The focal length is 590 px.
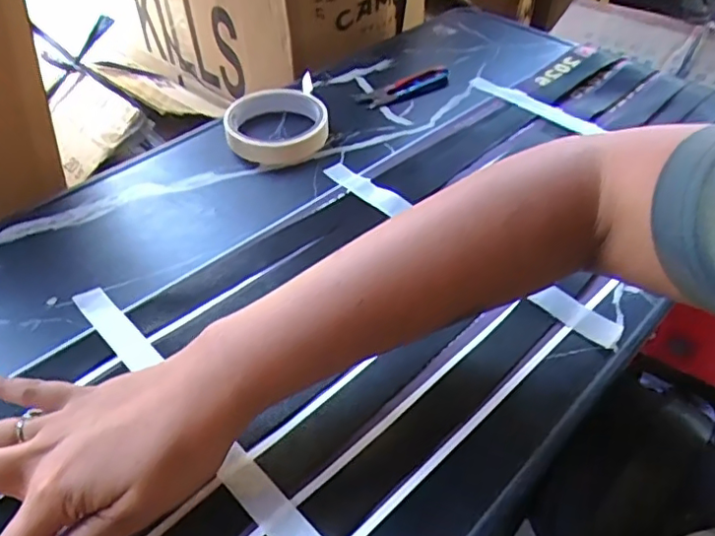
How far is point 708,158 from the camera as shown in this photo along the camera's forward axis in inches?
9.97

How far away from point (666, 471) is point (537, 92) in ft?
1.18

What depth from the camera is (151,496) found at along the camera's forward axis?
0.26m

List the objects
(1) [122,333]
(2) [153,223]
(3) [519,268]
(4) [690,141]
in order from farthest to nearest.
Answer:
(2) [153,223] → (1) [122,333] → (3) [519,268] → (4) [690,141]

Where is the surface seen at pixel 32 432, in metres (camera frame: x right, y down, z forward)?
(-0.157, 0.079, 0.285)

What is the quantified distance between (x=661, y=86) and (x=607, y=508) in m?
0.38

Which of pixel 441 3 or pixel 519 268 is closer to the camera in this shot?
pixel 519 268

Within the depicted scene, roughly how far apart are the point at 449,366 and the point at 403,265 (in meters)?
0.09

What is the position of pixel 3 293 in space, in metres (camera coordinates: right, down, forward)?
(-0.234, 0.017, 0.388)

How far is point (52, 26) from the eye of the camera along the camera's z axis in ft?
3.25

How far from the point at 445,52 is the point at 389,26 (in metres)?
0.13

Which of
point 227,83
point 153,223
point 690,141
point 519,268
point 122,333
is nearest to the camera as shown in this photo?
point 690,141

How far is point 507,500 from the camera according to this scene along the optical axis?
0.30 meters

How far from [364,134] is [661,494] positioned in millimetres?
394

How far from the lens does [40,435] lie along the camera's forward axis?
0.28m

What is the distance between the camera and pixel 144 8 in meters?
0.84

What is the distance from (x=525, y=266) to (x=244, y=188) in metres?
0.25

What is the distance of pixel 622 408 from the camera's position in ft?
1.75

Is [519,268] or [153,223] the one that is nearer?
[519,268]

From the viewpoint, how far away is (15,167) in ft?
1.91

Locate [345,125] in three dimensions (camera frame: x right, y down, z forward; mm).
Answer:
(-11, -128, 530)

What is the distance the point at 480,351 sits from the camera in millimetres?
363

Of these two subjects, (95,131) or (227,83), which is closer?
(95,131)
